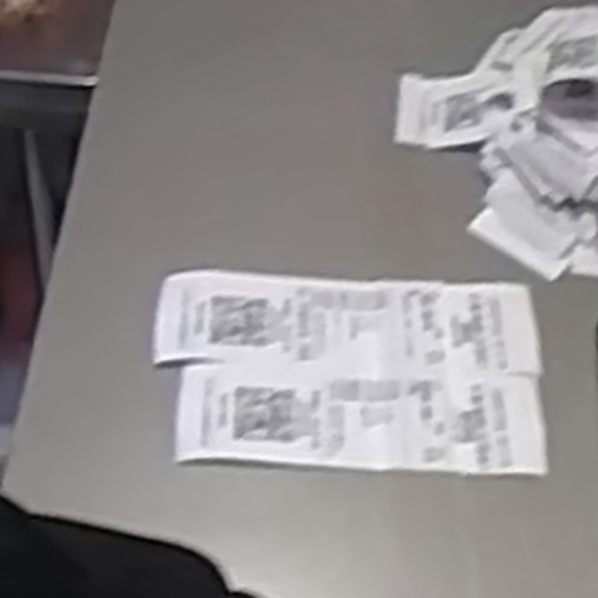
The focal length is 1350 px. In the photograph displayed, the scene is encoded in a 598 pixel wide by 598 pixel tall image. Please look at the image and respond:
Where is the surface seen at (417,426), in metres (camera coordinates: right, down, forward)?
(0.056, 0.060, 0.652)

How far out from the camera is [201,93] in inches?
33.80

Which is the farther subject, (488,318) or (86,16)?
(86,16)

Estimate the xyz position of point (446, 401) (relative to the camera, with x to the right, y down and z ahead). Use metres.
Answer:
(0.071, 0.049, 0.659)

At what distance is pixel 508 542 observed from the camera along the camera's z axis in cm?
62.8

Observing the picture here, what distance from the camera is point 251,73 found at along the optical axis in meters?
0.86

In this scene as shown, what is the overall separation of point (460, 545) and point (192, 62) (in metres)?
0.38

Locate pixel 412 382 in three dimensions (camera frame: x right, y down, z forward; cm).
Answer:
(5.5, 4.0, 66.7)

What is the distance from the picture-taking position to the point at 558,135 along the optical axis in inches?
28.32

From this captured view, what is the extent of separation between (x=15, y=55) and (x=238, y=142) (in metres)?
0.17

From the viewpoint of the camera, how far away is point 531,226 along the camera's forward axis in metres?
0.73

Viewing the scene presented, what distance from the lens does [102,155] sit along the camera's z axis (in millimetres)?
848

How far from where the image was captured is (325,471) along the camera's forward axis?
0.64m

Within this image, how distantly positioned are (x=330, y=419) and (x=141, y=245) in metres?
0.21

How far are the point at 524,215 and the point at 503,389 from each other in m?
0.11

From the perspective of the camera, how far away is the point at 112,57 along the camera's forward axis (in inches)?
33.87

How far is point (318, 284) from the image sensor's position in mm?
697

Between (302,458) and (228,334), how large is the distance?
0.253 ft

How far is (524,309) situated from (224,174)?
0.22 m
